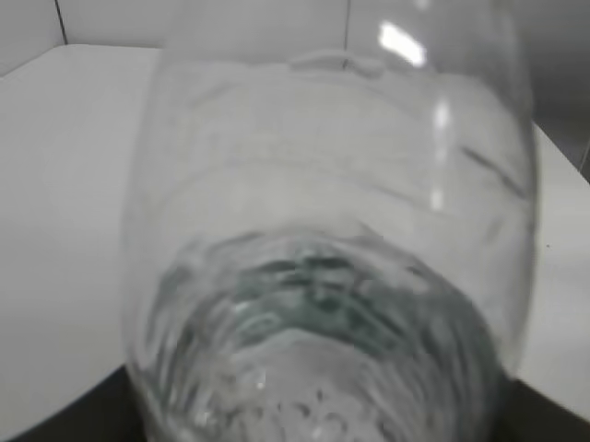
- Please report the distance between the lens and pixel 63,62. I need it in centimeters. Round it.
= 56
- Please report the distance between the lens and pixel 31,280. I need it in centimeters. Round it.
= 26
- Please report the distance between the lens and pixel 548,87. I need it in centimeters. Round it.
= 65
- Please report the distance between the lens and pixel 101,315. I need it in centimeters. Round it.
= 24
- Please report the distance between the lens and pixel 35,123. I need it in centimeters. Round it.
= 42
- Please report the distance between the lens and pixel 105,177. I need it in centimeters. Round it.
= 35
